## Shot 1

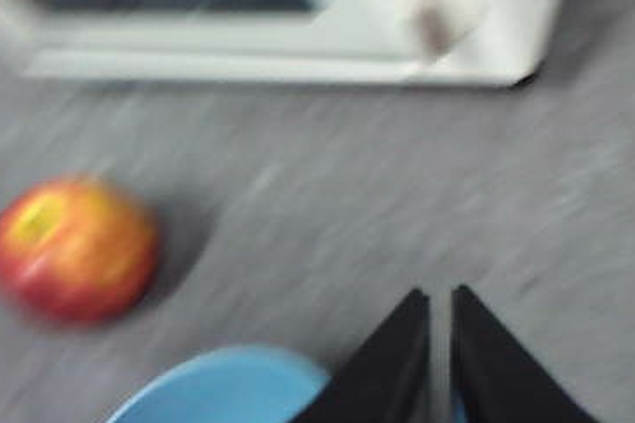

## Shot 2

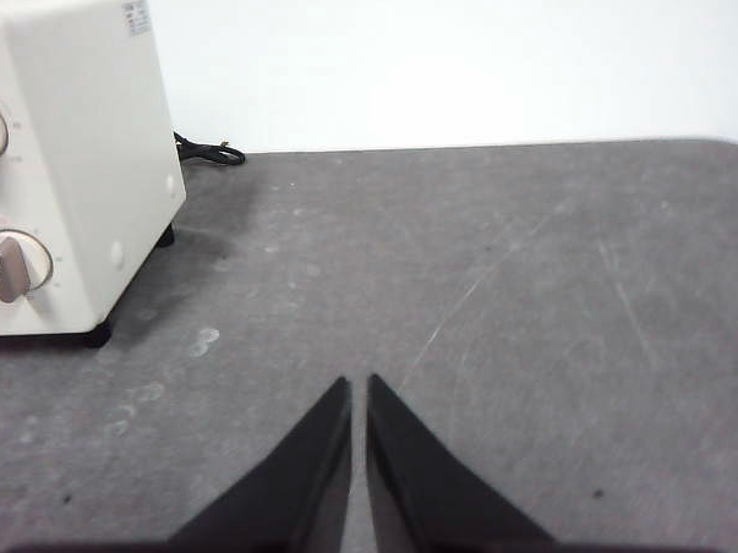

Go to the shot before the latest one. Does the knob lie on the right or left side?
right

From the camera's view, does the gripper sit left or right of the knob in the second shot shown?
right

